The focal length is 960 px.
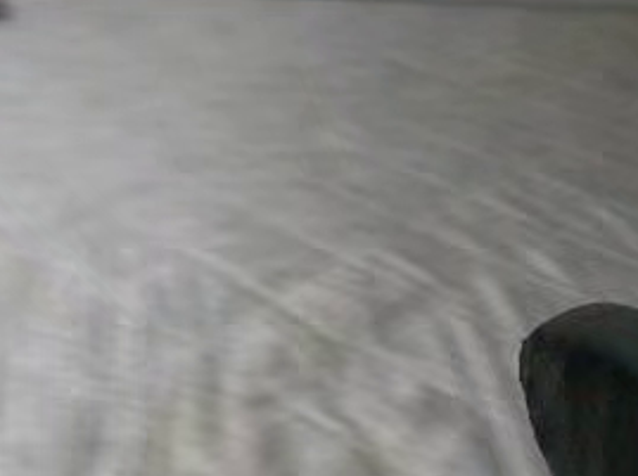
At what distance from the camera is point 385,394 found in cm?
68.4

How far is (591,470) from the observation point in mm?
97

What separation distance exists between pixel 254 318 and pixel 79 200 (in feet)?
0.750

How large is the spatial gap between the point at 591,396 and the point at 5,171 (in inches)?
33.94

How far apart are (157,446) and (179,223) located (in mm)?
277

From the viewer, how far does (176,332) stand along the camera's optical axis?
2.338ft

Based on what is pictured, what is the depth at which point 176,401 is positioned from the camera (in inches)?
25.55

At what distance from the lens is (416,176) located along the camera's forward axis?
97.0cm

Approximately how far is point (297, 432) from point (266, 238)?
0.241m

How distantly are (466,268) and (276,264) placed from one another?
0.157 meters

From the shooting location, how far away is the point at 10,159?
0.915m

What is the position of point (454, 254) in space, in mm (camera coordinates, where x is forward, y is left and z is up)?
(853, -110, -16)

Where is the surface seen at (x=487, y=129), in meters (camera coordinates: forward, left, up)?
(1.081, -0.172, 0.114)

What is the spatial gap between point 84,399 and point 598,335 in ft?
1.905

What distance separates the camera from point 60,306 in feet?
2.376

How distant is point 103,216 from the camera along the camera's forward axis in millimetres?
843

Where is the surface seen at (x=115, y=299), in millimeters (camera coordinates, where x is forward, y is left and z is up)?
(741, 160, -49)

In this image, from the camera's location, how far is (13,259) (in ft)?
2.527
